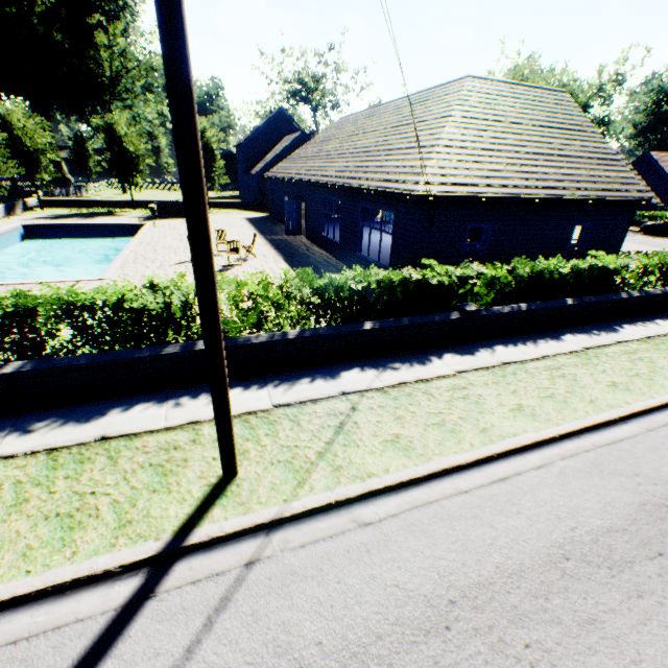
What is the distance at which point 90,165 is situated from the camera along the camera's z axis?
5203 cm

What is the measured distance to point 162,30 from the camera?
99.0 inches

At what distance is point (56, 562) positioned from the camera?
353cm

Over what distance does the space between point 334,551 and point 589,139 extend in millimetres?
18427

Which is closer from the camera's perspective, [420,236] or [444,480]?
[444,480]

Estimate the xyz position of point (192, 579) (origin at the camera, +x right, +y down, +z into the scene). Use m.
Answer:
(-1.50, 2.60, 3.54)

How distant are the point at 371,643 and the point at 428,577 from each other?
0.90 metres

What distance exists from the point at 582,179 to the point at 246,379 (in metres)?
14.2

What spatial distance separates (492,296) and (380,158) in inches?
317

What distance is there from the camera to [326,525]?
414 cm

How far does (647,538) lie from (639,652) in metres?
1.53

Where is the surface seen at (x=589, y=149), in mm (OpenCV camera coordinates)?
(10494, -7575, 13734)

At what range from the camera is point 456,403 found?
248 inches

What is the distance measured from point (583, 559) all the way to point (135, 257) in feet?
59.2

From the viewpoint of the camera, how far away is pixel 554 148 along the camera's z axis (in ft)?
42.7

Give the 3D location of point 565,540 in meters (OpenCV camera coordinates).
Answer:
(2.83, 2.52, 4.09)

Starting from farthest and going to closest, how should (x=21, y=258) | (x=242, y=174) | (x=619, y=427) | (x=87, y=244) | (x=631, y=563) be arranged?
(x=242, y=174) > (x=87, y=244) > (x=21, y=258) > (x=619, y=427) > (x=631, y=563)

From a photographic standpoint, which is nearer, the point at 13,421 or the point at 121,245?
the point at 13,421

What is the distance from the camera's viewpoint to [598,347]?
8.76 metres

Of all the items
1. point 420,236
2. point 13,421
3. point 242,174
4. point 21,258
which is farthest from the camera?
point 242,174

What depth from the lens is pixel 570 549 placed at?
3.99 m

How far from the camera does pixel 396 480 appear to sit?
465 cm

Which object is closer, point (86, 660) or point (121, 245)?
point (86, 660)
